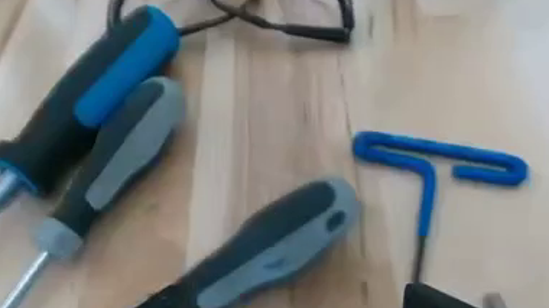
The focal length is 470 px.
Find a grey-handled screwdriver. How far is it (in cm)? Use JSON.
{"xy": [273, 245], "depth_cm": 17.4}
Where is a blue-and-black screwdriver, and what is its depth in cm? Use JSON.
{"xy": [78, 96], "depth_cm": 21.6}
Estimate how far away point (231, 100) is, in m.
0.25
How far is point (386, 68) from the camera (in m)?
0.26
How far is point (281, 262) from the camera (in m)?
0.18
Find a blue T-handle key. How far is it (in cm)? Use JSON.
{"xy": [426, 201], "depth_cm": 20.6}
